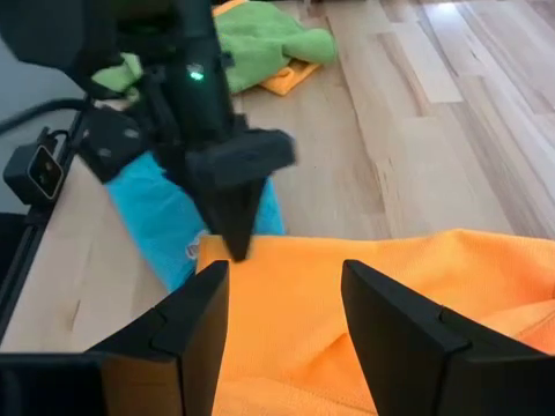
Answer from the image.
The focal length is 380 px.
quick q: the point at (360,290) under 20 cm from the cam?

Yes.

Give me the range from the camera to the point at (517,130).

43.7 cm.

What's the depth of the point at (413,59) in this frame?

52.9 cm.

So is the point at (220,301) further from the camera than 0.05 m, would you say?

Yes.

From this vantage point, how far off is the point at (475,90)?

48.2 cm.

